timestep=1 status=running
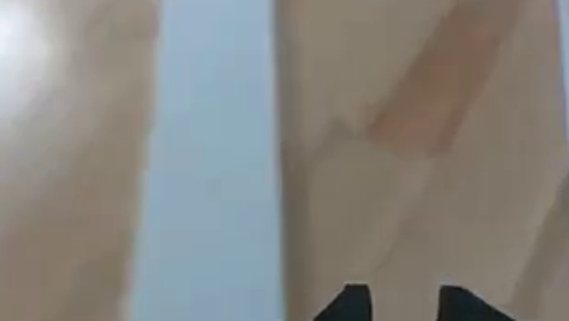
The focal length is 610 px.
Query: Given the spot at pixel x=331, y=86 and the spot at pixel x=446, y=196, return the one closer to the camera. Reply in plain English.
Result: Looks like the spot at pixel x=446, y=196.
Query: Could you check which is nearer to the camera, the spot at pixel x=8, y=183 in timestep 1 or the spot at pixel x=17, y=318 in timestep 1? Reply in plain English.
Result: I'd say the spot at pixel x=17, y=318 in timestep 1.
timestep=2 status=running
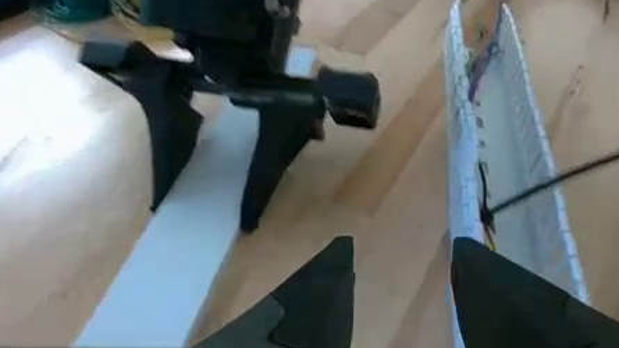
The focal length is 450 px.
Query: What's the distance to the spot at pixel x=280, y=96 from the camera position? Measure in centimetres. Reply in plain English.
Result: Its depth is about 26.5 cm.
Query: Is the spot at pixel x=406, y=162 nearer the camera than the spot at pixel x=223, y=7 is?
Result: no
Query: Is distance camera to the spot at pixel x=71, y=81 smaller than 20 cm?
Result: no
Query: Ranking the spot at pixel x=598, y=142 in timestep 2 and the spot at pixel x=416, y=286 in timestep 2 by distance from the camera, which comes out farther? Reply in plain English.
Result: The farther one is the spot at pixel x=598, y=142 in timestep 2.
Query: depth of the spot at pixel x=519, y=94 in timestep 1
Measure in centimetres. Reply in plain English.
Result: About 25.4 cm.
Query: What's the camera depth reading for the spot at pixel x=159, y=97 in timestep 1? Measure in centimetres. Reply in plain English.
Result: 28.4 cm or so.
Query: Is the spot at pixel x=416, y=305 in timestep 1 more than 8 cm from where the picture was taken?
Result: yes
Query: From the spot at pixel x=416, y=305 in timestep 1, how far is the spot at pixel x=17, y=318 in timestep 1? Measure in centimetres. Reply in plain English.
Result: Roughly 14.5 cm in a straight line.
